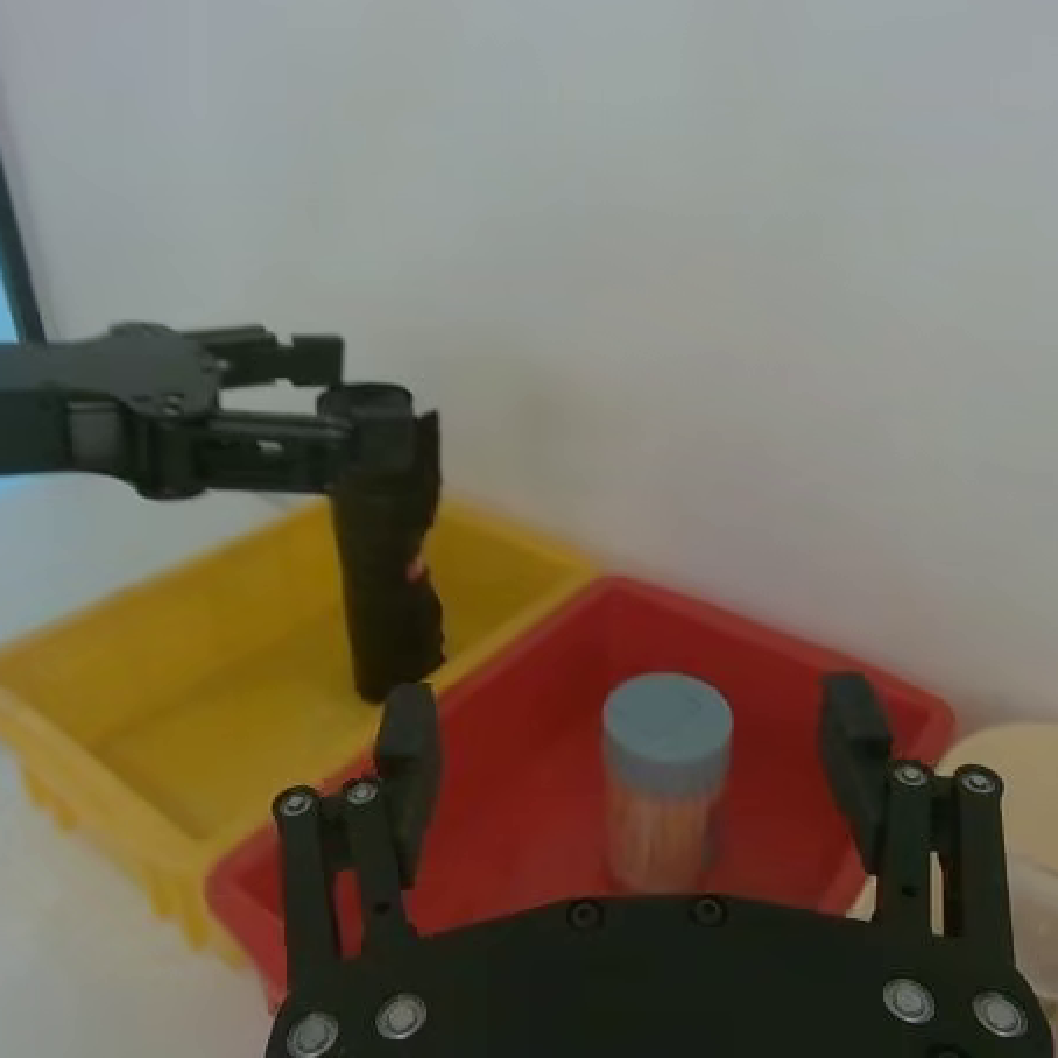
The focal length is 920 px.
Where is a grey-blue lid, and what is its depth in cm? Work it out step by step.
Pixel: (669, 721)
Endpoints: (604, 735), (730, 735)
Apparent span = 730 - 604 = 126 px
Real span ≈ 4.6 cm
Distance from the camera = focal length * real span / apparent span = 920 * 4.6 / 126 = 33.6 cm
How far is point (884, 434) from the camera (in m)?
0.390
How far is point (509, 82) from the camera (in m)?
0.432
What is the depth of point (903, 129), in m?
0.336
